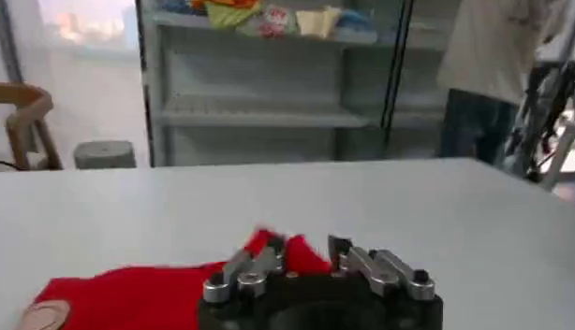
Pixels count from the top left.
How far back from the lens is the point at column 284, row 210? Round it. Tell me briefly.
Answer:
The camera is separated from the point at column 284, row 210 by 0.5 m.
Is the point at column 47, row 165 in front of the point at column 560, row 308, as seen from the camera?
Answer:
no
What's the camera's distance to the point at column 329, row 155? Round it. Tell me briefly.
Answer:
The camera sees the point at column 329, row 155 at a depth of 1.8 m.
